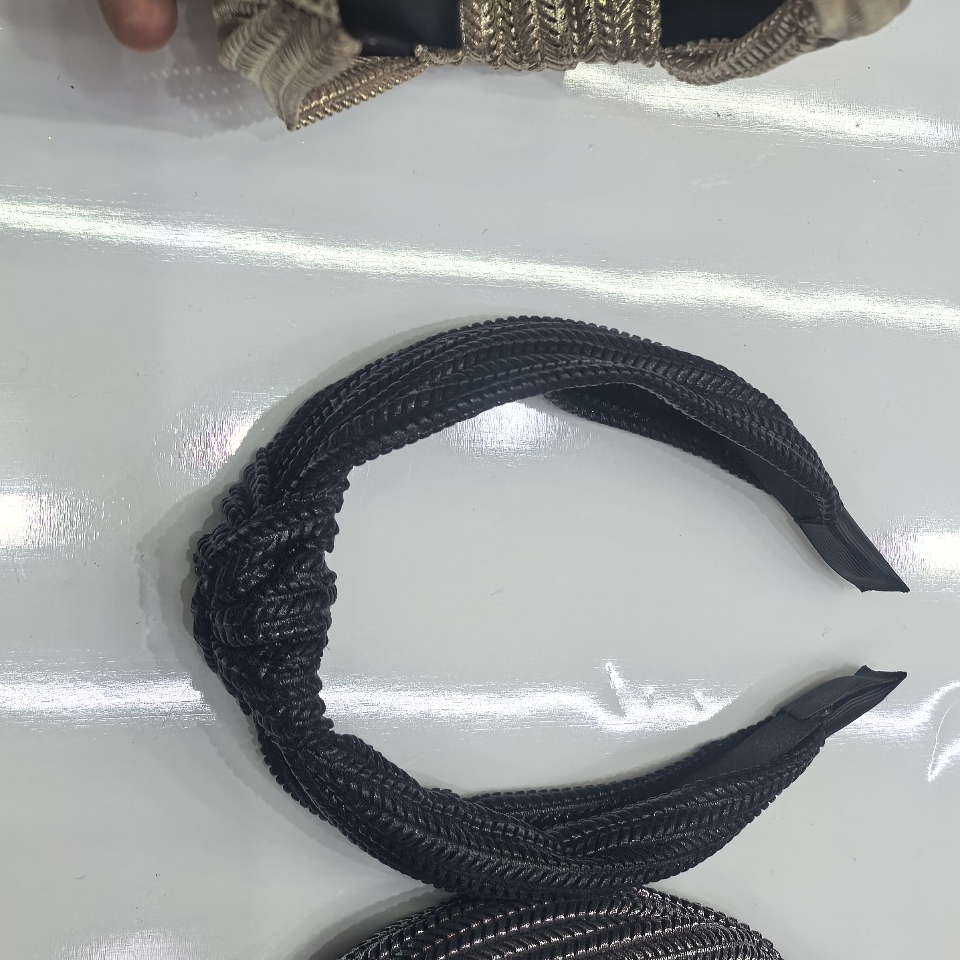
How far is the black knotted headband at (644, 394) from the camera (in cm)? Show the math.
Edge pixels: (194, 586), (906, 586)
Real span ~ 15.9 cm
Span in pixels = 906 - 194 = 712 px
Focal length ~ 1900 px
Distance from the camera = focal length * real span / span in pixels = 1900 * 15.9 / 712 = 42.4 cm
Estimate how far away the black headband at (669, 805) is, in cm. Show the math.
Edge pixels: (192, 581), (904, 586)
Real span ~ 15.9 cm
Span in pixels = sqrt((904 - 192)**2 + (586 - 581)**2) = 712 px
Distance from the camera = focal length * real span / span in pixels = 1900 * 15.9 / 712 = 42.4 cm
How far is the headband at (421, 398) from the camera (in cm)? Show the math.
Edge pixels: (191, 594), (905, 590)
Real span ~ 16.0 cm
Span in pixels = sqrt((905 - 191)**2 + (594 - 590)**2) = 714 px
Distance from the camera = focal length * real span / span in pixels = 1900 * 16.0 / 714 = 42.6 cm
